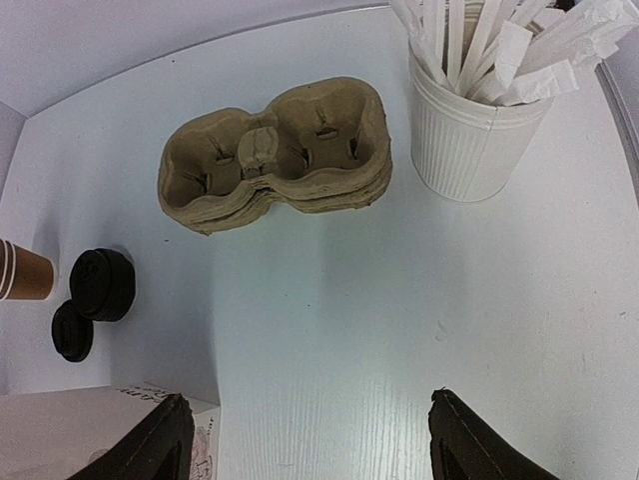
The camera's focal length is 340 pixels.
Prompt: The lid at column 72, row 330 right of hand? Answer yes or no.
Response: No

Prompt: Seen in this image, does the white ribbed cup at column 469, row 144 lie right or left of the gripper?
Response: Right

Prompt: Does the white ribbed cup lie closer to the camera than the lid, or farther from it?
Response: Closer

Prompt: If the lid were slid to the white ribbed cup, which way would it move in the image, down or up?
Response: Up

